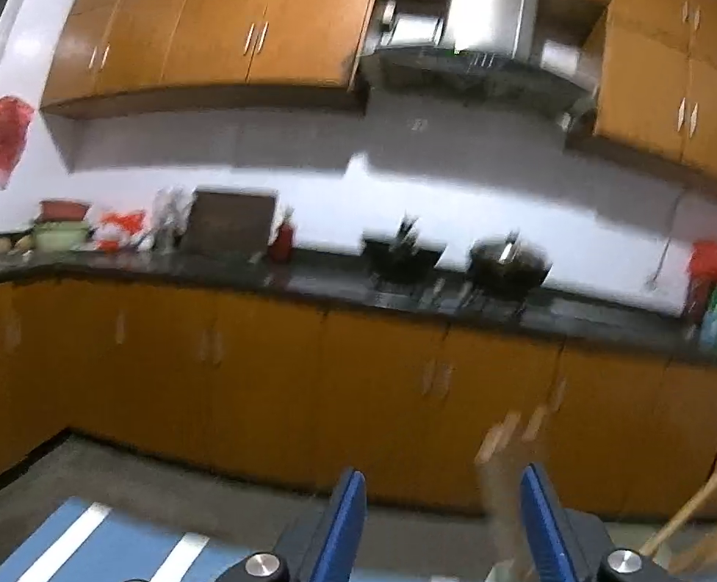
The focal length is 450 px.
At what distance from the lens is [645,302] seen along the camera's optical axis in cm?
182.0

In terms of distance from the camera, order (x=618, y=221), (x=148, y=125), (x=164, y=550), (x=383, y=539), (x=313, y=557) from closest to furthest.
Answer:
(x=313, y=557) → (x=164, y=550) → (x=383, y=539) → (x=618, y=221) → (x=148, y=125)

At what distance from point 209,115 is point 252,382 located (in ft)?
4.377

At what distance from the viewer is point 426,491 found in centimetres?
146.7

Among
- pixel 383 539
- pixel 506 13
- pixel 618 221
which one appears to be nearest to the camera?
pixel 383 539

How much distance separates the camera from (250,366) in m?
1.490

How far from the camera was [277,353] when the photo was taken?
147.2 centimetres

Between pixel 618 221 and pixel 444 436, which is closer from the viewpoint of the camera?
pixel 444 436

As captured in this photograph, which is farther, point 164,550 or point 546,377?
point 546,377

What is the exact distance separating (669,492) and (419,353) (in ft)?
3.806

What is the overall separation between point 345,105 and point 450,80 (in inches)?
17.54

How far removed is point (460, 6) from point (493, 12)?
0.131 meters

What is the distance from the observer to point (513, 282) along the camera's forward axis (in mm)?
1556

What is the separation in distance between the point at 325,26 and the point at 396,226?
908 mm

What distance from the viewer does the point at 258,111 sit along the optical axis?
198.8 centimetres

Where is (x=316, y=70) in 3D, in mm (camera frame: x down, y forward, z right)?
(-828, 1562, -185)

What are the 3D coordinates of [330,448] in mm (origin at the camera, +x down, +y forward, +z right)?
(531, 1490, -105)

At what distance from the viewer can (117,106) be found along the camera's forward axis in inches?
74.14

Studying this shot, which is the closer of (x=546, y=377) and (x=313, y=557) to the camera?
(x=313, y=557)

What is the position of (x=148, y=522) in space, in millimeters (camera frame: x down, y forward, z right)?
(724, 1264, -747)

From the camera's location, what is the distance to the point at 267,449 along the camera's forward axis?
1526mm

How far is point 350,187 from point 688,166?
142.6 cm

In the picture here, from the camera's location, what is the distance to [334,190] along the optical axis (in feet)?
6.471
